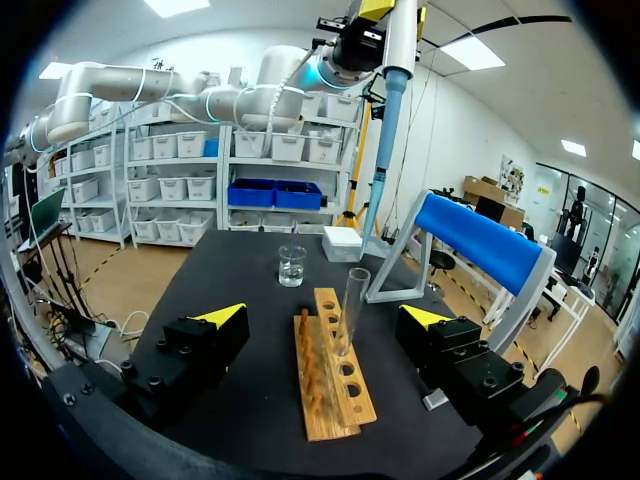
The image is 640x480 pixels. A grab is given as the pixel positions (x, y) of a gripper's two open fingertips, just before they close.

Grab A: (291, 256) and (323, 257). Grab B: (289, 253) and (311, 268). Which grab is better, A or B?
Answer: B

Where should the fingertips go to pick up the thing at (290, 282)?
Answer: [[274, 260], [308, 262]]

